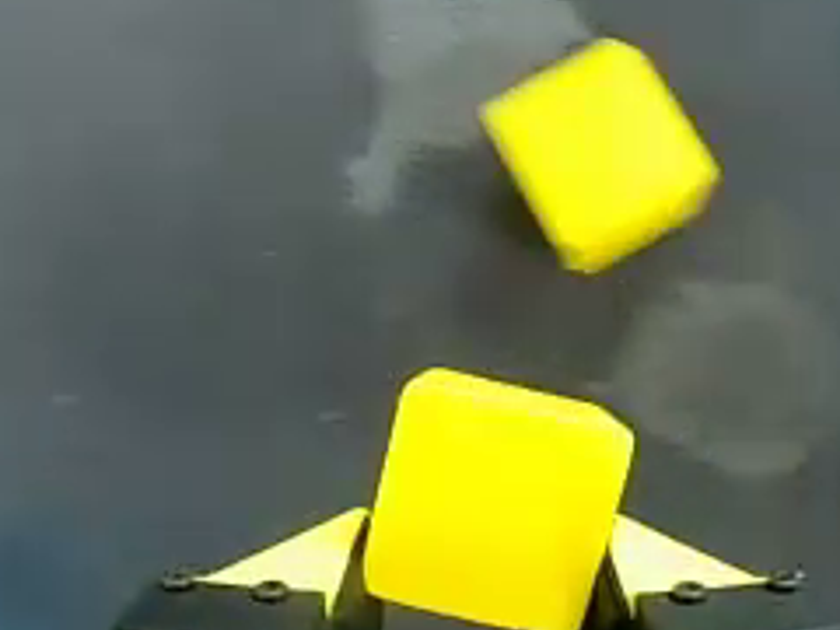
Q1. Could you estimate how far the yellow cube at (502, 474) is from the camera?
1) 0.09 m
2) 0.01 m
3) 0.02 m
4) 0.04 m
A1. 1

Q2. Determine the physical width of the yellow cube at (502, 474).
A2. 0.03 m.

